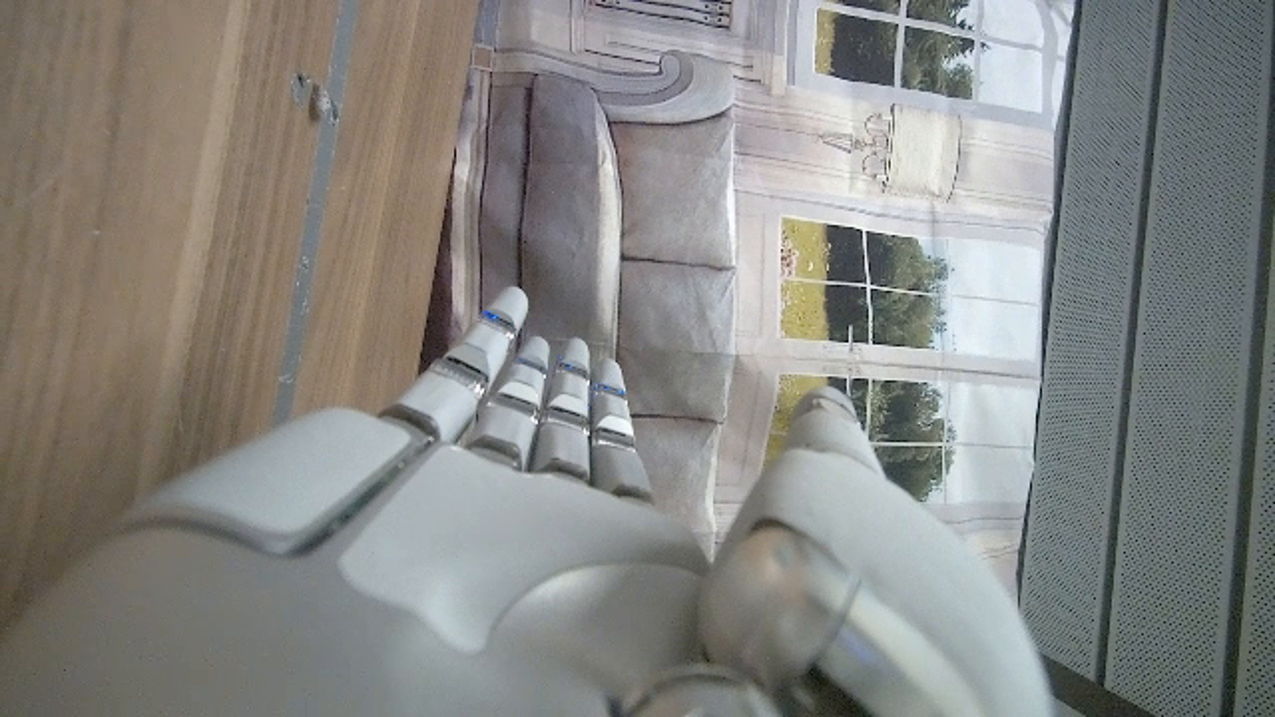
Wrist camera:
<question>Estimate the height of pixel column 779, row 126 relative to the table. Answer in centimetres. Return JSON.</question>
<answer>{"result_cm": 39.3}</answer>
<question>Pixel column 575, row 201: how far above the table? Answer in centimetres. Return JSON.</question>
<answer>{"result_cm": 14.6}</answer>
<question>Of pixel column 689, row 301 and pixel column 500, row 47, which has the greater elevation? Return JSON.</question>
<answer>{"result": "pixel column 689, row 301"}</answer>
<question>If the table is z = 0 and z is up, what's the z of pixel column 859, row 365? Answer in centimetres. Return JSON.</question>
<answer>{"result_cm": 53.5}</answer>
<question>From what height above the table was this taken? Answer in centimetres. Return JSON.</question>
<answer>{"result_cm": 14.5}</answer>
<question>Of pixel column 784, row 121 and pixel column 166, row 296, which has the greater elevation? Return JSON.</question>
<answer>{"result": "pixel column 784, row 121"}</answer>
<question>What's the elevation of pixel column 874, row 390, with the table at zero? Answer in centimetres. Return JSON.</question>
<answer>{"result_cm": 56.1}</answer>
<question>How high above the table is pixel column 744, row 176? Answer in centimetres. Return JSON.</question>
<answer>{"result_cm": 35.3}</answer>
